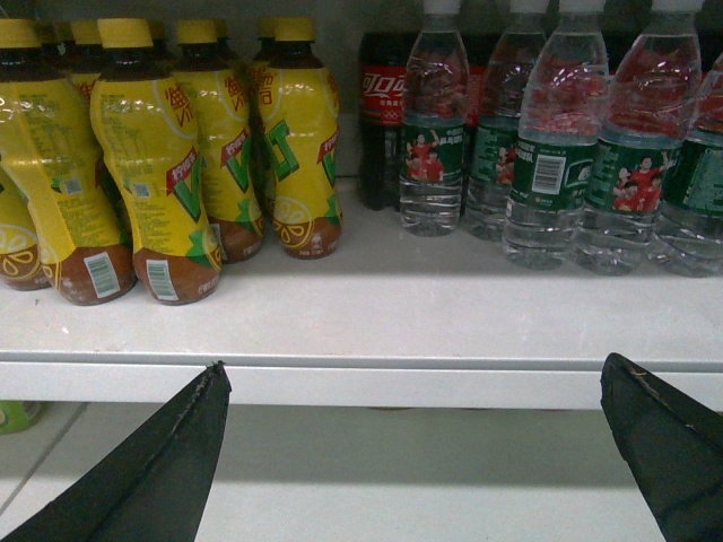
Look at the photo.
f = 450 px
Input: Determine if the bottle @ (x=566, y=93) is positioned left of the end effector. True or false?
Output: false
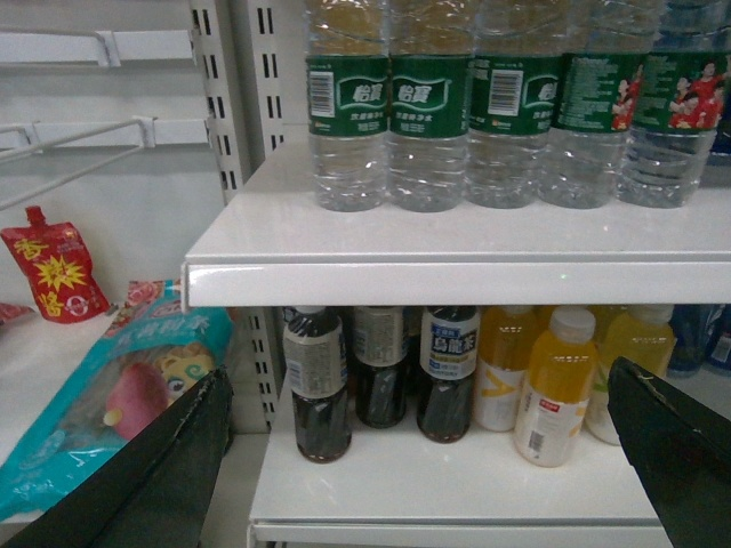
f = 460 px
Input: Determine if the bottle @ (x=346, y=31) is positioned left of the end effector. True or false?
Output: true
